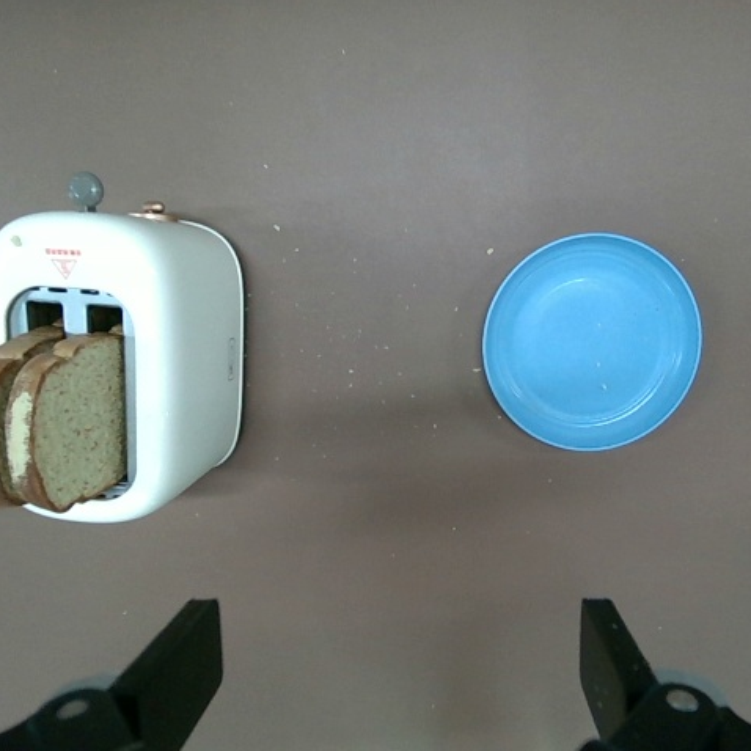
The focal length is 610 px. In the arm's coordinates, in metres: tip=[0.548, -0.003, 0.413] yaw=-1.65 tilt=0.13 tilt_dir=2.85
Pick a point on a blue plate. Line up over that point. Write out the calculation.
Blue plate: at (591, 341)
Where the gripper would land: (442, 352)
Error right in the picture: about 0.139 m
Error up in the picture: about 0.009 m
Picture right, in the arm's axes = (cos(yaw), sin(yaw)) = (cos(-1.65), sin(-1.65)) = (-0.079, -0.997)
Picture up, in the arm's axes = (-sin(yaw), cos(yaw)) = (0.997, -0.079)
Move = error right * picture right + error up * picture up = 0.139 * (-0.079, -0.997) + 0.009 * (0.997, -0.079) = (-0.002, -0.139) m
Goal = tip + move = (0.548, -0.003) + (-0.002, -0.139) = (0.546, -0.142) m
Length of the move = sqrt((-0.002)^2 + (-0.139)^2) = 0.139 m
Lined up before moving (within 0.02 m)? 0.139 >= 0.02, so no
